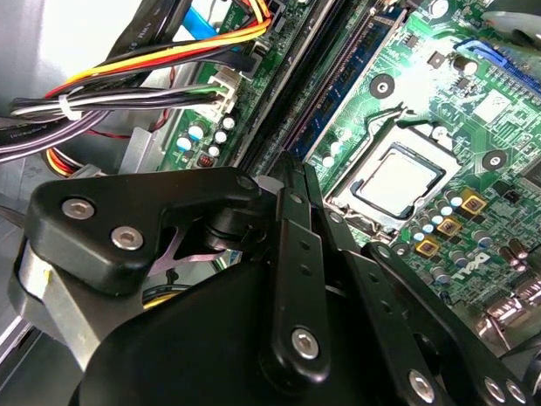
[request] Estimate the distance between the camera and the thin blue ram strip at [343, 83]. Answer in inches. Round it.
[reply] The image puts the thin blue ram strip at [343, 83] at a depth of 6 inches.
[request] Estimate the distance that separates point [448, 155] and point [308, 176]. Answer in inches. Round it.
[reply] The vector from point [448, 155] to point [308, 176] has a length of 3 inches.
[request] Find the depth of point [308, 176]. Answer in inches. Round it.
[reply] Point [308, 176] appears at a camera distance of 6 inches.
